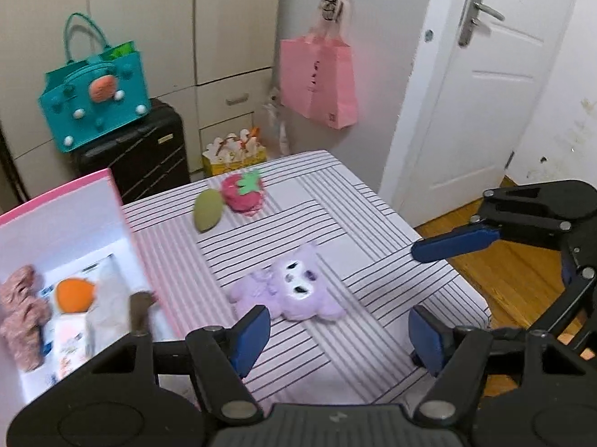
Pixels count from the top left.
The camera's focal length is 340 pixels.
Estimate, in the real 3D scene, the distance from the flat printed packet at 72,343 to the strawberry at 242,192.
27.2cm
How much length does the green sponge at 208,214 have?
5.7cm
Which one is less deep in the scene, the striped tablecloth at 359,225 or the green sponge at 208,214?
the green sponge
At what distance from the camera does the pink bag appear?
96.1cm
